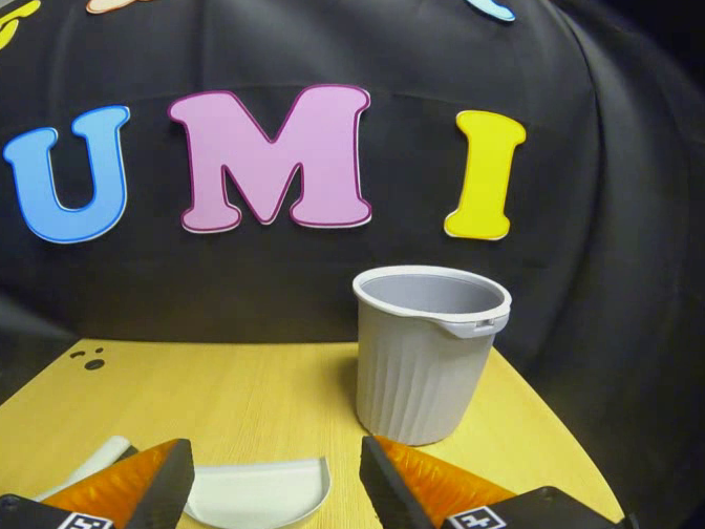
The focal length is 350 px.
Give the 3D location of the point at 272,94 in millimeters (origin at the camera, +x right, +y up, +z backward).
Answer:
(-108, 310, -461)

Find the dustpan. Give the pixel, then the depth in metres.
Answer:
(257, 498), 0.277 metres

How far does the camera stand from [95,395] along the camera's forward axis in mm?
417

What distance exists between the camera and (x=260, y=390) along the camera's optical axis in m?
0.517

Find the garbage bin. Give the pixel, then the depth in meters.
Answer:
[428,356], 0.344 meters

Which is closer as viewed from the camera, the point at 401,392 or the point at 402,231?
the point at 401,392

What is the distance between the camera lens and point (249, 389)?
513 millimetres

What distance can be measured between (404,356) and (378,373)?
51 mm

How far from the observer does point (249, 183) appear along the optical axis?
1.684ft

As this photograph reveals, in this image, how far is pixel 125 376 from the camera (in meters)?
0.496

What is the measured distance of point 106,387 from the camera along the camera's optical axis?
44.5 cm

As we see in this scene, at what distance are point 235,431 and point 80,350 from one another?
0.493 m

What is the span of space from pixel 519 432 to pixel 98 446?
2.091 ft

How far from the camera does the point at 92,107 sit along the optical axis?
40.2 centimetres

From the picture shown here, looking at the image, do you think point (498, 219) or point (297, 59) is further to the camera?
point (498, 219)

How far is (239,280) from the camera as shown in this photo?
58.7cm

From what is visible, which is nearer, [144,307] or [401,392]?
[401,392]

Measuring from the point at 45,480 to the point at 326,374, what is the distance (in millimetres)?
521

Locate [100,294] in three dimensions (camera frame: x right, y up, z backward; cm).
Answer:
(-51.6, -5.9, -54.7)
